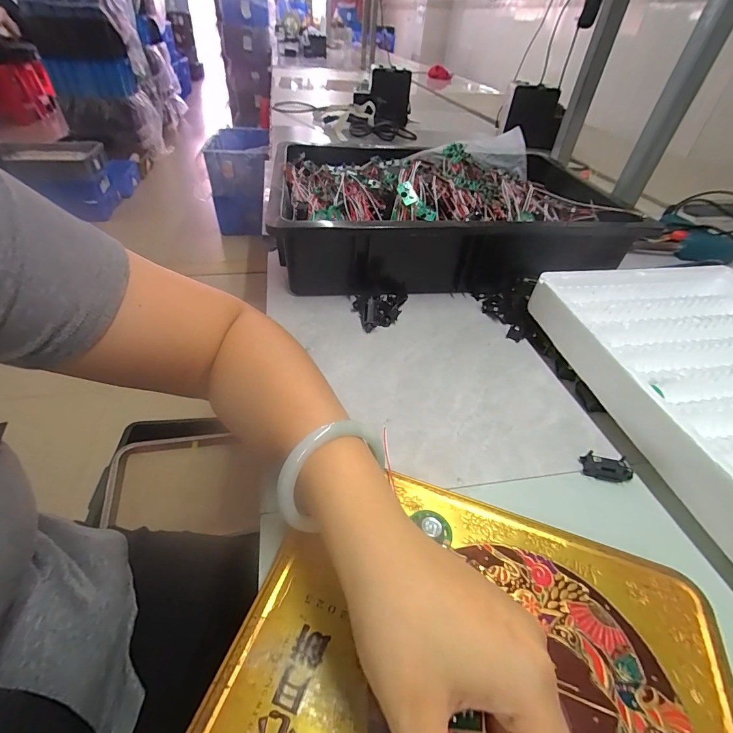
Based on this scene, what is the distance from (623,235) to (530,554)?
1.226ft

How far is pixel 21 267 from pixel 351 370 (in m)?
0.240

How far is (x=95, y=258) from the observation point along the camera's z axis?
0.687ft

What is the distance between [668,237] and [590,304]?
14.00 inches

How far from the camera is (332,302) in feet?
1.481

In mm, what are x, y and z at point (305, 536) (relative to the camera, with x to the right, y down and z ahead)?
(-37, 102, 231)

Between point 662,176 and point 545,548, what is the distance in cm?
122.1

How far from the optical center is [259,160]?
207.2 cm

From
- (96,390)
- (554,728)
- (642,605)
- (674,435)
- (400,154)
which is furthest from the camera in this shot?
(96,390)

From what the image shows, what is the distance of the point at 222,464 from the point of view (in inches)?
35.70

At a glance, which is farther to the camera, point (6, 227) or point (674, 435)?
point (674, 435)

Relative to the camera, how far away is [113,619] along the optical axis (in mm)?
305

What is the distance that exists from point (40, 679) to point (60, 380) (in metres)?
0.769

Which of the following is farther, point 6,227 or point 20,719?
point 20,719

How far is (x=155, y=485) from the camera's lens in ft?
2.805

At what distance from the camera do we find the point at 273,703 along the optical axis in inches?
6.83

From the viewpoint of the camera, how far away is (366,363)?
0.373 m

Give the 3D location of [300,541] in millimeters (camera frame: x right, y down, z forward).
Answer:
(-40, 105, 229)

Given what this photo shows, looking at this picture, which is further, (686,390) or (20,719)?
(686,390)

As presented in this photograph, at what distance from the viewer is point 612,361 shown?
0.983ft

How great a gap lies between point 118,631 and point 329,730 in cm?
23.3

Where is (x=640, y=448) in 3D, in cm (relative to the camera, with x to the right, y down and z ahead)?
(20.2, 6.0, 28.2)

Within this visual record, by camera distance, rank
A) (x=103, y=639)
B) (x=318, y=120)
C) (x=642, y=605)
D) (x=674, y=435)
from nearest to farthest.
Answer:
(x=642, y=605)
(x=674, y=435)
(x=103, y=639)
(x=318, y=120)
